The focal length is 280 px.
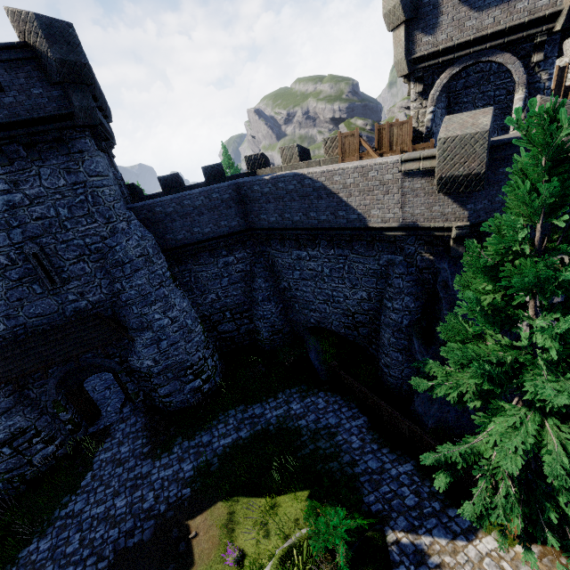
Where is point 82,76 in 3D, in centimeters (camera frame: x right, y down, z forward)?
(-753, -776, 1059)

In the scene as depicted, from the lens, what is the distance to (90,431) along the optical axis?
51.5 ft

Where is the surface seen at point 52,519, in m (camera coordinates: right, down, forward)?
(-9.68, 9.76, 11.85)

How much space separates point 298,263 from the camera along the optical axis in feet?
52.8

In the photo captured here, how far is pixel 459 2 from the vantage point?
10.6 m

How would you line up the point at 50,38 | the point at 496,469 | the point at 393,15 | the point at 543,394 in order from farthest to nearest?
1. the point at 393,15
2. the point at 50,38
3. the point at 496,469
4. the point at 543,394

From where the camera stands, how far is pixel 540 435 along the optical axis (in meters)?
6.30

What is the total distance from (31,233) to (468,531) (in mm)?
18275

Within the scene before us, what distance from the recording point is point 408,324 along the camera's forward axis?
12.9 meters

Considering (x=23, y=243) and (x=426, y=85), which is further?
(x=426, y=85)

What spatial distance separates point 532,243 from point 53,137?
15.6 metres

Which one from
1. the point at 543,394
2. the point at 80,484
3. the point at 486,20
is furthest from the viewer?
the point at 80,484

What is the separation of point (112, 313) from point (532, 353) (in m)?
16.1

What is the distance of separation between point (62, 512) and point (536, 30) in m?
26.0

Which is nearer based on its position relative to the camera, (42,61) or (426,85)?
(42,61)

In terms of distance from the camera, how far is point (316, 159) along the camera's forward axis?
1641 centimetres

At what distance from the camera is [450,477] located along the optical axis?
6.98 m

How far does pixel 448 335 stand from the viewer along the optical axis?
26.1 ft

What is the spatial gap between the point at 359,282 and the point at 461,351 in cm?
768

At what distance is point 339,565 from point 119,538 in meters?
8.79

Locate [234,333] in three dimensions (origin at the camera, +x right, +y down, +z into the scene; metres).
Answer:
(-3.45, 3.32, 19.52)

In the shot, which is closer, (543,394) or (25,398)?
(543,394)

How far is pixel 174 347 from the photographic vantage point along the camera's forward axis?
48.9 ft
